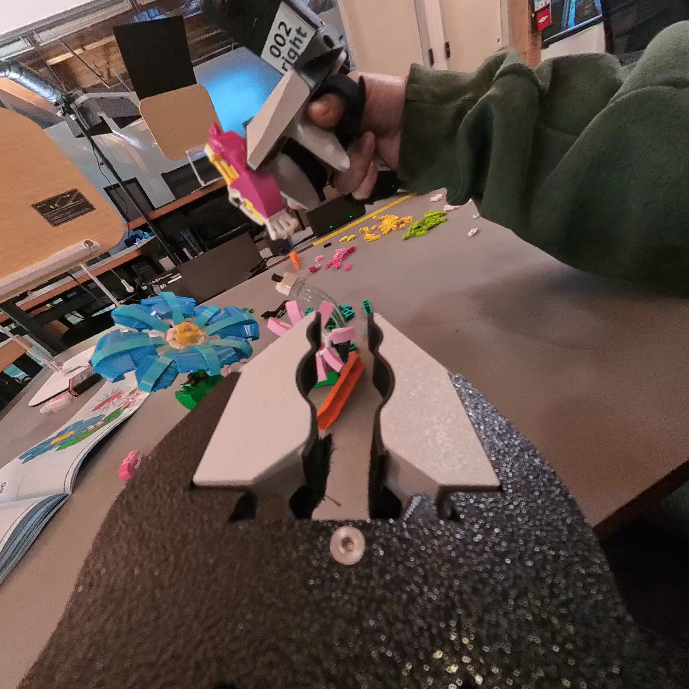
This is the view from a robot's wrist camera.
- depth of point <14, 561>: 21.4 centimeters
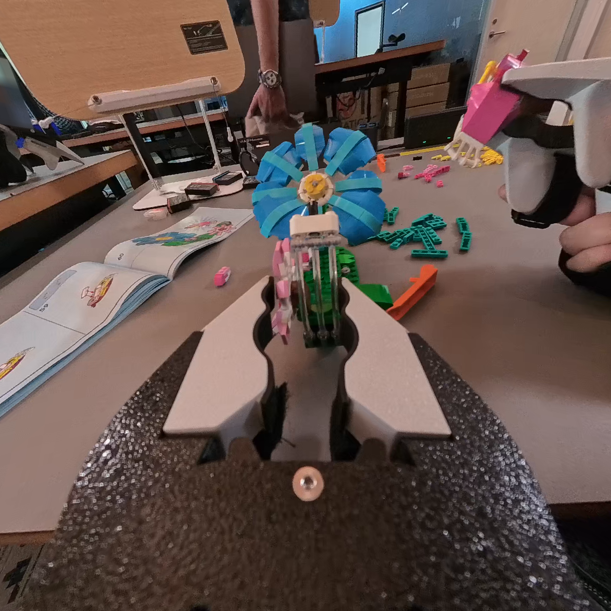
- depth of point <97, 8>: 38.2 centimeters
